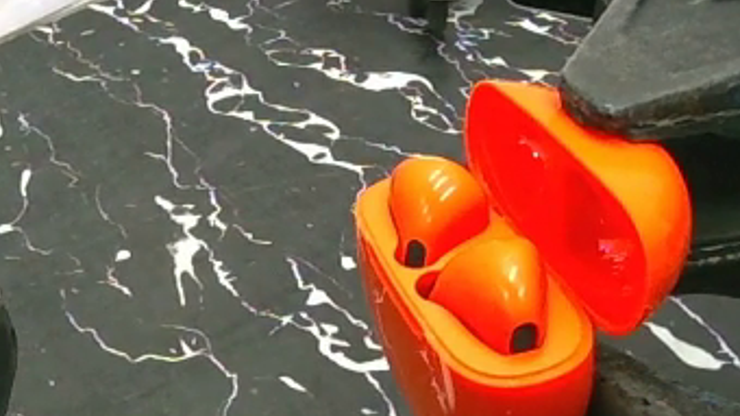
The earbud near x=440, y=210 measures 0.014 m across.
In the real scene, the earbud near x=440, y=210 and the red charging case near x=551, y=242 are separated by 0.016 m, point to point.
